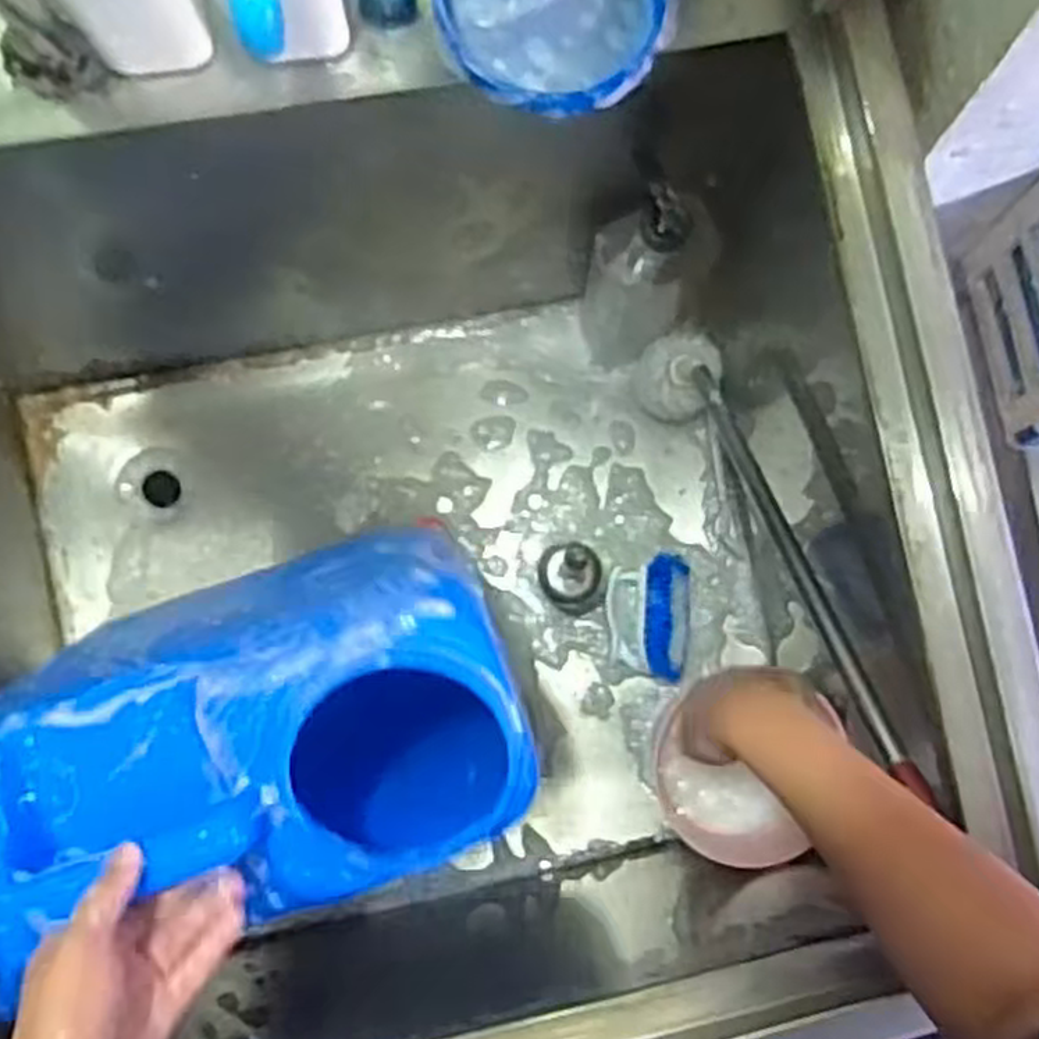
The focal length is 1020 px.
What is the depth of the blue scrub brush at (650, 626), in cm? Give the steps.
Edge pixels: (665, 551), (658, 684)
Actual span across the line of sight ~ 11.9 cm
Span in pixels = sqrt((665 - 658)**2 + (684 - 551)**2) = 133 px
Distance from the camera = focal length * actual span / span in pixels = 1020 * 11.9 / 133 = 91.3 cm
